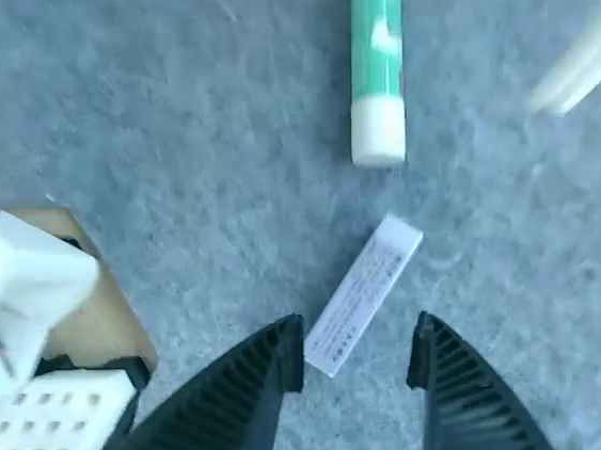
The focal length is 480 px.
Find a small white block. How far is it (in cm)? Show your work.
Location: (363, 295)
Endpoints: (314, 366), (406, 223)
Apparent size = √((406 − 314)² + (366 − 223)²) = 170 px
True size ≈ 6.0 cm
Distance = focal length × true size / apparent size = 480 × 6.0 / 170 = 16.9 cm
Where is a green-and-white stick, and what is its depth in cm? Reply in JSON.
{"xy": [378, 45], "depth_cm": 17.8}
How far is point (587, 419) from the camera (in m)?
0.174
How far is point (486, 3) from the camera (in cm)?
19.6
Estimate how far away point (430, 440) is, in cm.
8.3
